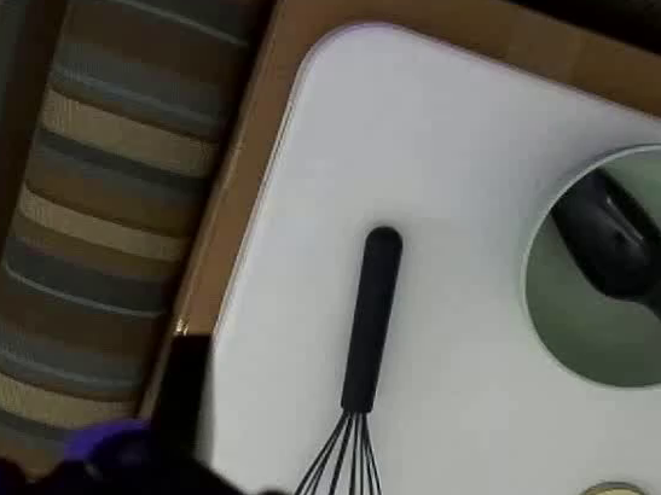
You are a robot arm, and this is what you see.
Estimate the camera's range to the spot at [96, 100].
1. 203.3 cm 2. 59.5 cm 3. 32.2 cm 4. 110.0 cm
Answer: 2.
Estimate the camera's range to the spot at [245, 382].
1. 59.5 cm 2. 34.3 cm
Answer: 1.
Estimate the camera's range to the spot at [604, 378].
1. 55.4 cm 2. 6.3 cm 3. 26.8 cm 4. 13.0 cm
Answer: 1.
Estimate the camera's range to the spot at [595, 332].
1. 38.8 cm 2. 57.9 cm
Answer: 2.
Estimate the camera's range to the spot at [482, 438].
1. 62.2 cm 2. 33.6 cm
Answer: 1.
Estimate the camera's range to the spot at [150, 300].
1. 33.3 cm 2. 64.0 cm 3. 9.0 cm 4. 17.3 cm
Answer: 2.
